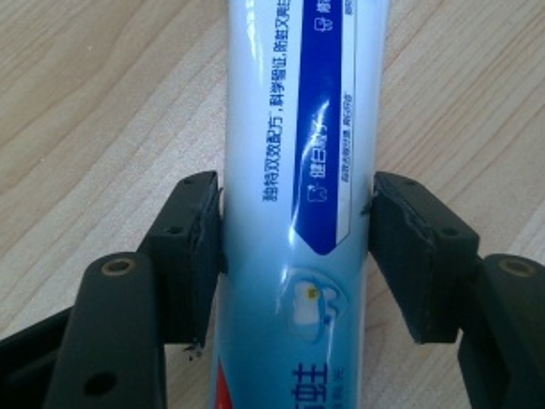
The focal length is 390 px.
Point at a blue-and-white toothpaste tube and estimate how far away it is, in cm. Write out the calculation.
Position in the image: (306, 38)
Opposite edges: (225, 205), (367, 212)
Apparent size = √((367 - 225)² + (212 - 205)²) = 142 px
Physical size ≈ 3.4 cm
Depth = focal length × physical size / apparent size = 390 × 3.4 / 142 = 9.3 cm
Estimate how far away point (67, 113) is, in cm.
12.5
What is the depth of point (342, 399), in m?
0.082
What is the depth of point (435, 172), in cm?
12.6
